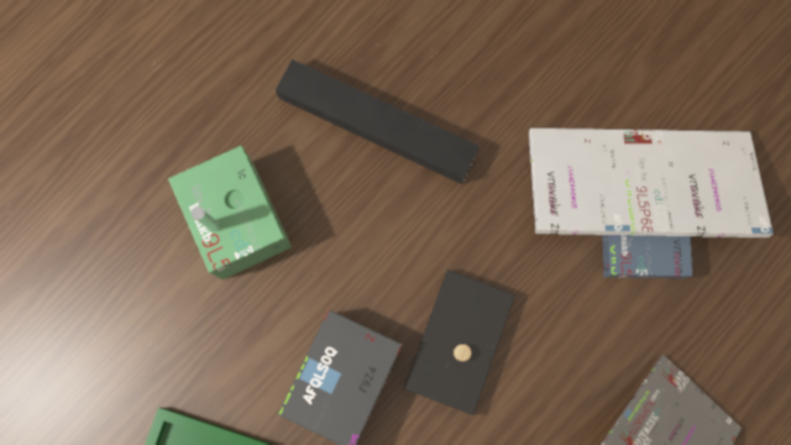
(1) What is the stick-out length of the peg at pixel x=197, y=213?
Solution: 46 mm
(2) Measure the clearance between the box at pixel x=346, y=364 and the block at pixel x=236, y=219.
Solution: 60 mm
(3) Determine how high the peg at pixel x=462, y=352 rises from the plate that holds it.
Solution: 8 mm
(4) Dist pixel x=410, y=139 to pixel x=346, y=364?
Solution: 179 mm
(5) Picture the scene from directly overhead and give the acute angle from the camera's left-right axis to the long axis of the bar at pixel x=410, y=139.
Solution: 26 deg
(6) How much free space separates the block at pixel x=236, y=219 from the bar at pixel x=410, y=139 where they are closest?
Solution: 56 mm
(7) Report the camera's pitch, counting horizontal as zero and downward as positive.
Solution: 79 deg
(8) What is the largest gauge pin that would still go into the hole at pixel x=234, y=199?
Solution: 15 mm
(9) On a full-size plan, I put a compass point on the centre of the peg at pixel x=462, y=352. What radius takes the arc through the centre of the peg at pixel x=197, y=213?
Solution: 202 mm
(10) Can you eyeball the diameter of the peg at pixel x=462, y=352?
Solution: 12 mm
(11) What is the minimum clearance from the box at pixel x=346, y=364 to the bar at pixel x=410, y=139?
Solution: 135 mm
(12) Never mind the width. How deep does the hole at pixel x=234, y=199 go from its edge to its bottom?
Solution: 4 mm
